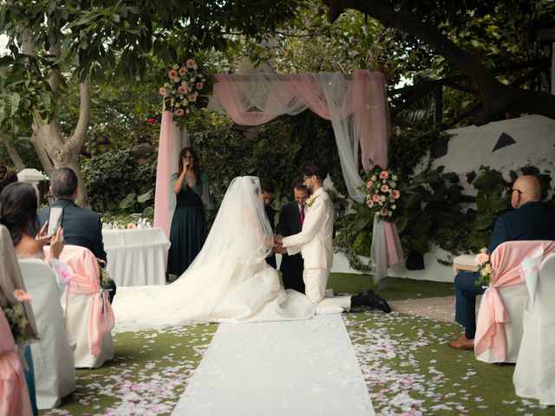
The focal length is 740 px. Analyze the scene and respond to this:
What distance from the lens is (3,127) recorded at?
20.0ft

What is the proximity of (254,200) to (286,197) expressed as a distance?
506 centimetres

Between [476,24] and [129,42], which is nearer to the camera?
[129,42]

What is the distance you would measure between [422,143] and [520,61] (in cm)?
226

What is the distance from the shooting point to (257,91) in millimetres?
9352

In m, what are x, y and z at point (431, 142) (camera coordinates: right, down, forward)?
(2.26, -0.96, 10.89)

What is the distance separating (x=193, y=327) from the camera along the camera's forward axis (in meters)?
6.63

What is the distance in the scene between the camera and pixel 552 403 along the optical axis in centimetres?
405

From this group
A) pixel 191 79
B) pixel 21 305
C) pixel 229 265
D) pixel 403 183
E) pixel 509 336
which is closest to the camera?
pixel 21 305

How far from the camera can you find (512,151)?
9.91 metres

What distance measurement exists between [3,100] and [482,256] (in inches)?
148

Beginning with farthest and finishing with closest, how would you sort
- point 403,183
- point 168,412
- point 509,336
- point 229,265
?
point 403,183 → point 229,265 → point 509,336 → point 168,412

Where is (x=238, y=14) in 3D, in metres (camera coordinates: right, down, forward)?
(-0.41, -2.00, 7.64)

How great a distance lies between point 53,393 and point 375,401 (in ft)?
5.98

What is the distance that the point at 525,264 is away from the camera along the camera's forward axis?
4254 mm

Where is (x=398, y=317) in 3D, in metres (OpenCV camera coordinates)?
(1.15, 1.05, 7.08)

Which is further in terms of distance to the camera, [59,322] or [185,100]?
[185,100]

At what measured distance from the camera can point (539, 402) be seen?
4086 mm

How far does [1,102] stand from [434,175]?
6.49 metres

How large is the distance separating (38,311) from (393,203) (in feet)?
17.9

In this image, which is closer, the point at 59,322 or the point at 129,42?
the point at 59,322

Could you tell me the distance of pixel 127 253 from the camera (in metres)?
8.42

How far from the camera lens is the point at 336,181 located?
1170 cm
